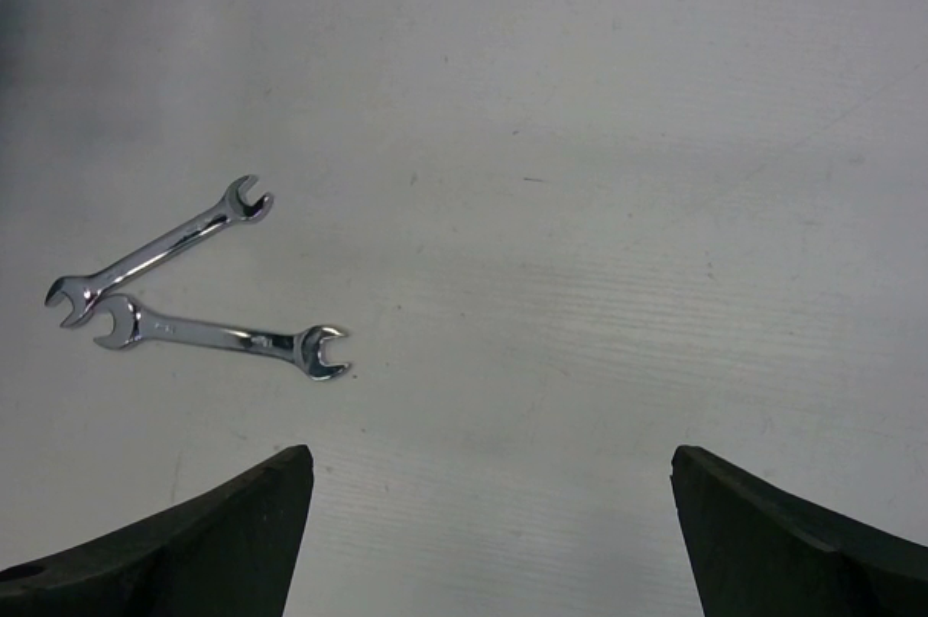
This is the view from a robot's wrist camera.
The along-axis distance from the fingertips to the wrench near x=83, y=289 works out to 18.3 cm.
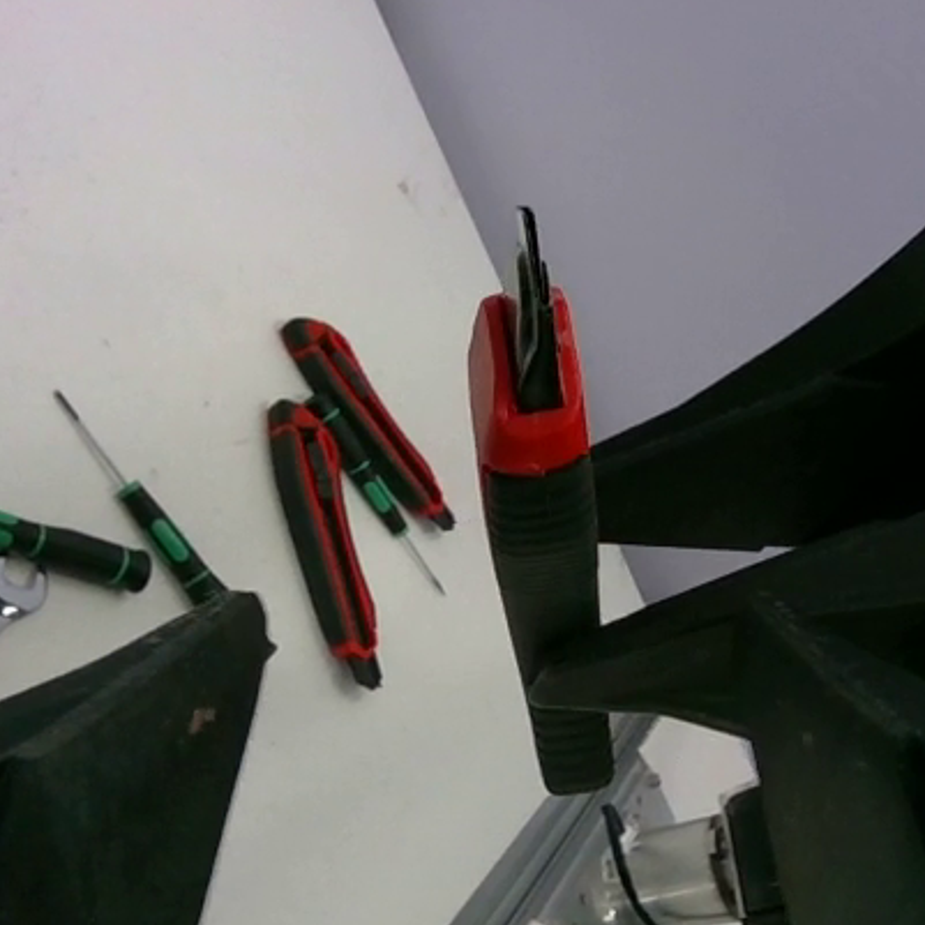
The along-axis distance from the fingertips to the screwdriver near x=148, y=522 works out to 16.0 cm.
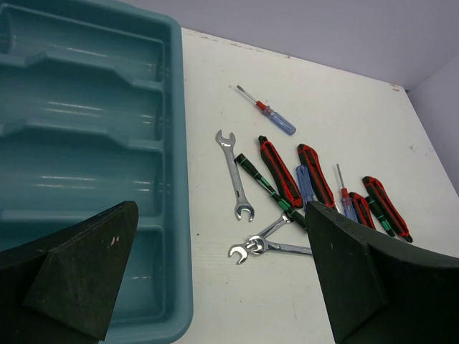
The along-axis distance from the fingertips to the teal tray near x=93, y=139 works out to 19.0 cm.
